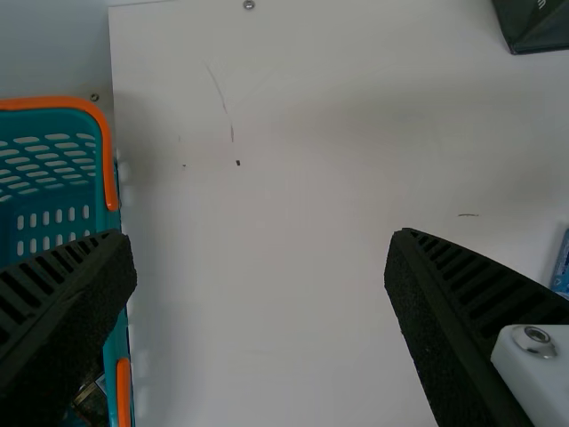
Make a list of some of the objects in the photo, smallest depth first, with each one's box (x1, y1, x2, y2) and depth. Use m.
1. black plastic object: [0, 230, 136, 426]; 0.079 m
2. black plastic object: [384, 229, 569, 427]; 0.081 m
3. blue packet: [549, 230, 569, 299]; 0.357 m
4. teal plastic basket: [0, 98, 130, 427]; 0.496 m

